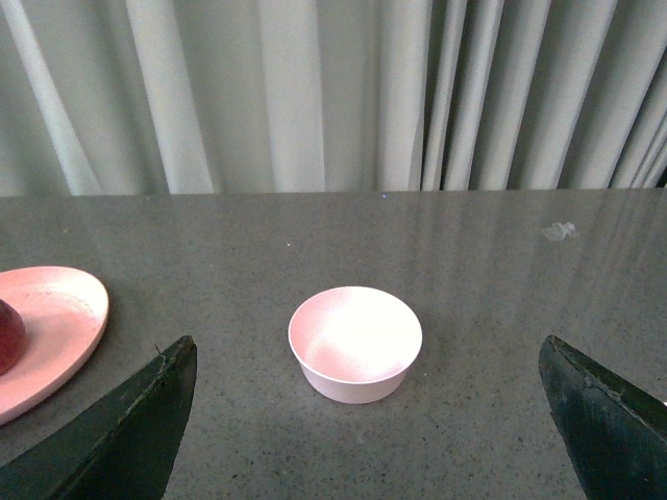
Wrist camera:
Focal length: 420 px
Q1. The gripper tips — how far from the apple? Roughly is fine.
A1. Around 44 centimeters.

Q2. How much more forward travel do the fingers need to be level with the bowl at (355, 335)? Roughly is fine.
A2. Around 26 centimeters.

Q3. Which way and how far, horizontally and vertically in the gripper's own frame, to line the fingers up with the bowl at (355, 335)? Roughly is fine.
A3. Right 1 centimeter / down 22 centimeters.

